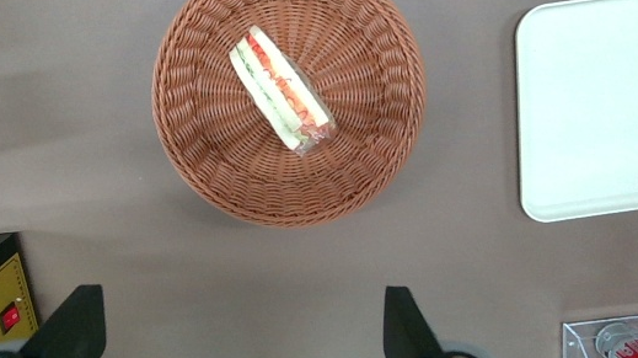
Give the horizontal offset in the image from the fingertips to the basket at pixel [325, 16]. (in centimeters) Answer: 6.1 right
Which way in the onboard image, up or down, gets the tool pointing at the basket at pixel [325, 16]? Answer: up
